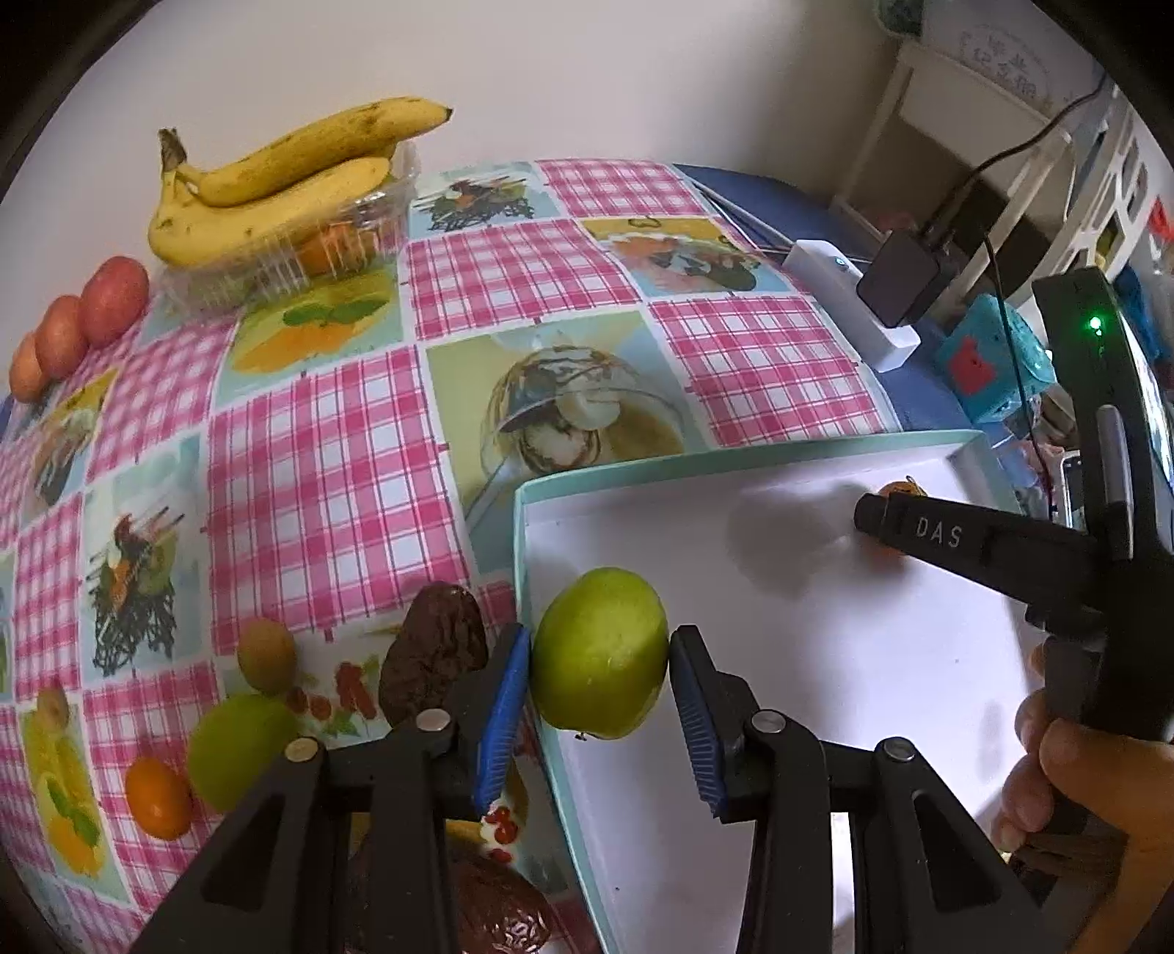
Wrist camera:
### I'm about to grab the green fruit located at column 601, row 643. How wide is it?
It's about 3.4 cm across.

### What's the z-distance of the green fruit located at column 601, row 643 from the camera?
Roughly 10.4 cm.

